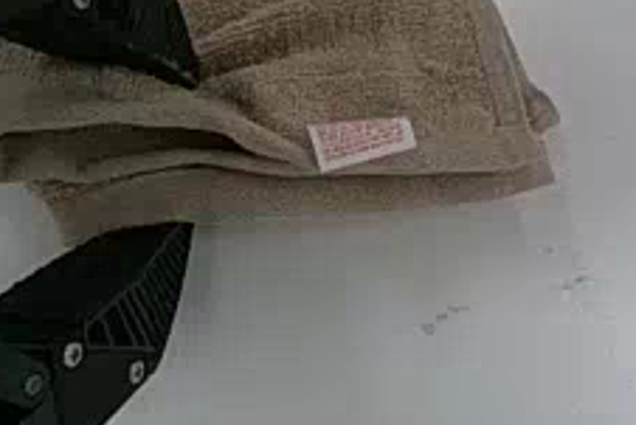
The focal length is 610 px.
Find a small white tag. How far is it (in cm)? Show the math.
Location: (350, 144)
Edge pixels: (315, 148), (416, 139)
Span in the image = √((416 − 315)² + (148 − 139)²) = 101 px
Physical span ≈ 3.2 cm
Depth = focal length × physical span ÷ span in the image = 610 × 3.2 ÷ 101 = 19.3 cm
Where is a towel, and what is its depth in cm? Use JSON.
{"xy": [367, 108], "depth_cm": 19.4}
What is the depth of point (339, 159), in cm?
18.3
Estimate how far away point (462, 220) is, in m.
0.21
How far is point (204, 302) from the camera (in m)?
0.18
